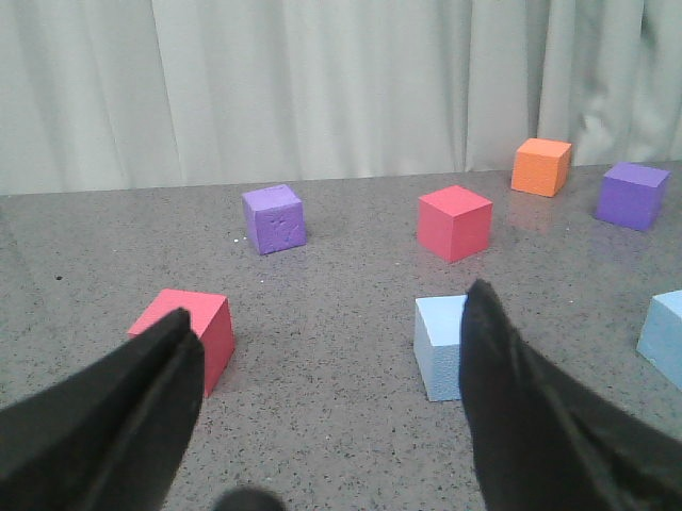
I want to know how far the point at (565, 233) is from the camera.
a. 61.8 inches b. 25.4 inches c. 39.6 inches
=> b
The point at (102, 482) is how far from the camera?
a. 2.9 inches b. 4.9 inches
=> a
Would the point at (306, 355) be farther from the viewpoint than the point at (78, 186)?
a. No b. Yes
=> a
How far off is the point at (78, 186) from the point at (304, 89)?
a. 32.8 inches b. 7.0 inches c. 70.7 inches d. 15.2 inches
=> d
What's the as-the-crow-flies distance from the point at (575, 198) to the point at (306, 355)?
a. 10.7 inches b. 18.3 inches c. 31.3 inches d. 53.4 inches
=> b
